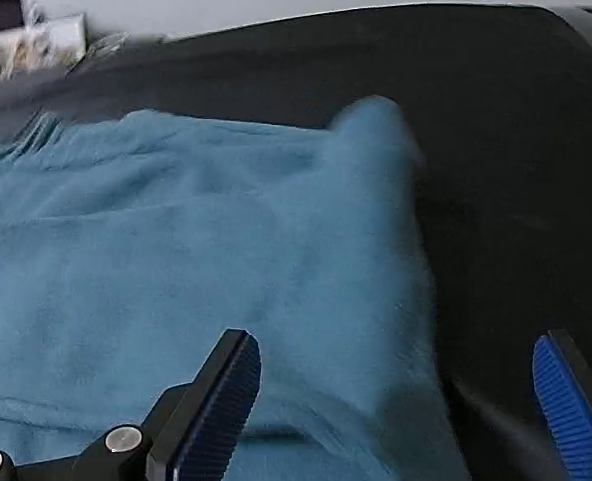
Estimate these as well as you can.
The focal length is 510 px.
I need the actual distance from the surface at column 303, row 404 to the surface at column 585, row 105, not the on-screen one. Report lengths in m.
Measured in 3D, the distance from the surface at column 303, row 404 to the surface at column 585, row 105 is 0.275 m.
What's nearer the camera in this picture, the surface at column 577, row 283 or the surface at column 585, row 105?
When the surface at column 577, row 283 and the surface at column 585, row 105 are compared by distance to the camera, the closer is the surface at column 577, row 283.
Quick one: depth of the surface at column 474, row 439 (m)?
The estimated depth of the surface at column 474, row 439 from the camera is 0.161 m.
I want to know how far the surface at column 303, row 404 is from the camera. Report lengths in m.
The camera's distance to the surface at column 303, row 404 comes out to 0.169 m.
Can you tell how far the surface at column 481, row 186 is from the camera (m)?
The surface at column 481, row 186 has a depth from the camera of 0.266 m.
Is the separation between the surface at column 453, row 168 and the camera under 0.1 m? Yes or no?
no
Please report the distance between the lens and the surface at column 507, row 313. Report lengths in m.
Measured from the camera, the surface at column 507, row 313 is 0.200 m away.
